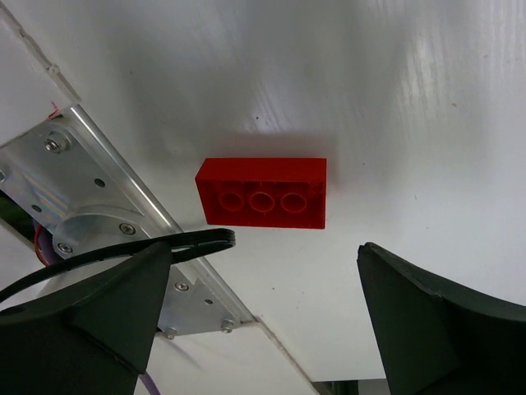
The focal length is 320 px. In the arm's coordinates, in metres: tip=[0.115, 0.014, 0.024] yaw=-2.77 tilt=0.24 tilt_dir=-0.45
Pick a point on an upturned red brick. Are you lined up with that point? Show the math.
Upturned red brick: pixel (263, 193)
Where the gripper would land: (270, 215)
Offset right in the image ≈ -0.005 m
Offset up in the image ≈ 0.010 m
Image right, in the arm's axes = (cos(yaw), sin(yaw)) = (cos(-2.77), sin(-2.77)) = (-0.932, -0.363)
Image up, in the arm's axes = (-sin(yaw), cos(yaw)) = (0.363, -0.932)
Move = offset right × image right + offset up × image up = -0.005 × (-0.932, -0.363) + 0.010 × (0.363, -0.932) = (0.008, -0.008) m
New position = tip + move = (0.115, 0.014) + (0.008, -0.008) = (0.123, 0.006) m
Distance to move = √(0.008² + (-0.008)²) = 0.011 m
Lined up (within 0.02 m)? 0.011 < 0.02, so yes
